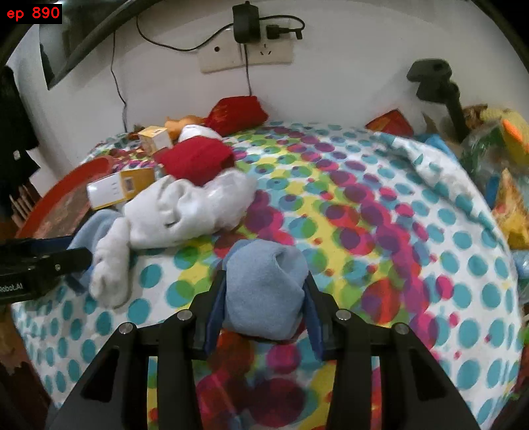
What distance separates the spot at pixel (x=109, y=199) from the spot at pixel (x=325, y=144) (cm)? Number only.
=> 28.0
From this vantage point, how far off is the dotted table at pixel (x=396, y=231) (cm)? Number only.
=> 15.3
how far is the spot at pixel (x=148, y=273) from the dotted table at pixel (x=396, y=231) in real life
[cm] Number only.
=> 22.1
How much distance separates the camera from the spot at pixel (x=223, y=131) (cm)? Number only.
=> 30.6
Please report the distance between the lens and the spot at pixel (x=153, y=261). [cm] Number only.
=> 16.2
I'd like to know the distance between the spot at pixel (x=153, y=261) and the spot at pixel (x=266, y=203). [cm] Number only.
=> 12.0
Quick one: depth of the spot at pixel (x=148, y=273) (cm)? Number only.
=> 15.3
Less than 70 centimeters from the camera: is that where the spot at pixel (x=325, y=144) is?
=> yes
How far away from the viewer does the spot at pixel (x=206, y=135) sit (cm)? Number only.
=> 25.5
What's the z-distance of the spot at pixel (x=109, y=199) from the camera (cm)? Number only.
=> 15.8
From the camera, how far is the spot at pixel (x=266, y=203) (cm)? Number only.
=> 19.6
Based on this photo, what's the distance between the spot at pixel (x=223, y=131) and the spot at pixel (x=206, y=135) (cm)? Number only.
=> 6.1
